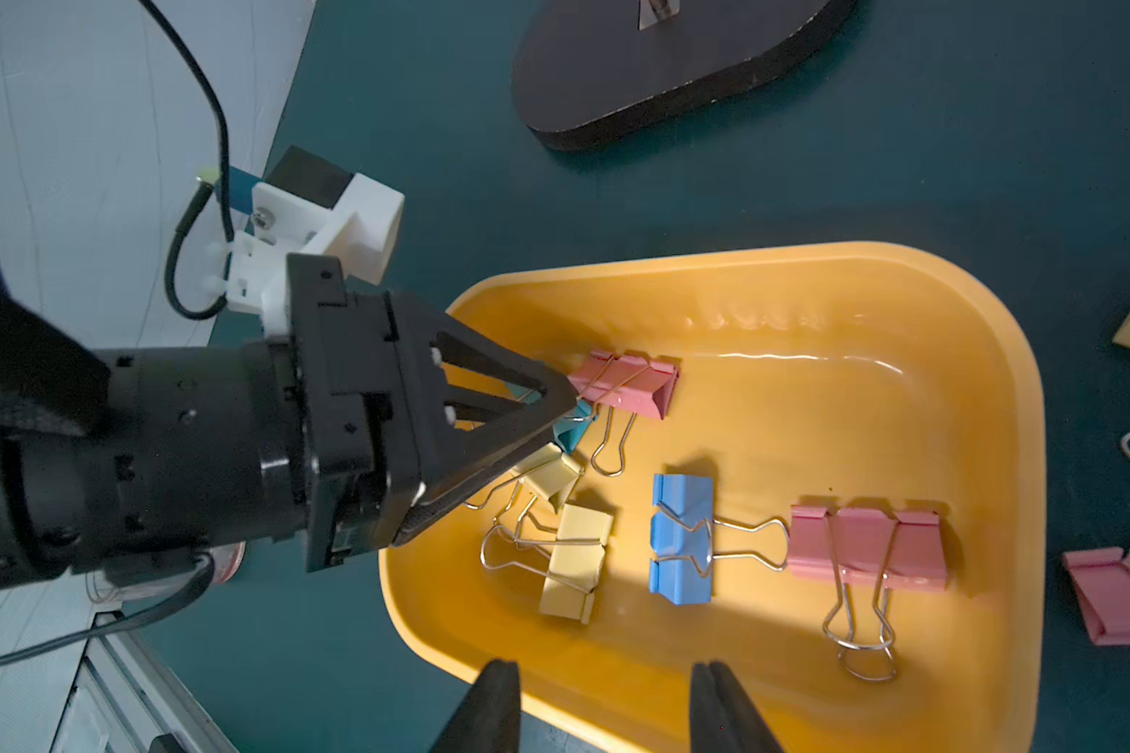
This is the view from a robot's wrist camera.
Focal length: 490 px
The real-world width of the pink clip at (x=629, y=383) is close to 2.8 cm.
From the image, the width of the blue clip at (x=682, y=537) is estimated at 2.8 cm.
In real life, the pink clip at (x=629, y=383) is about 5.3 cm long.
